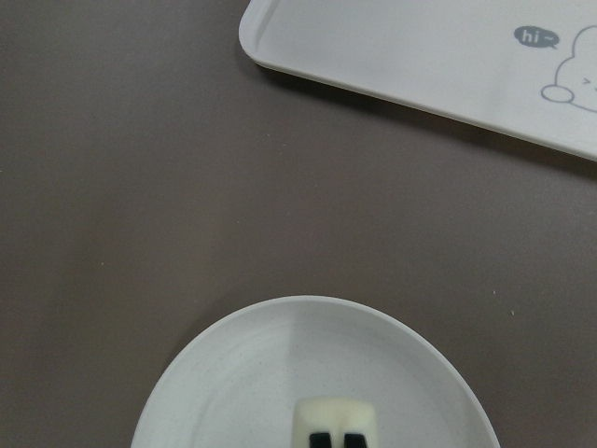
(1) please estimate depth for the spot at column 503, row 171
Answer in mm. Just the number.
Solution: 270
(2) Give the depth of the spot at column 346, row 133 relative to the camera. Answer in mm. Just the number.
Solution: 299
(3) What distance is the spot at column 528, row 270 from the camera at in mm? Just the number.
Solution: 251
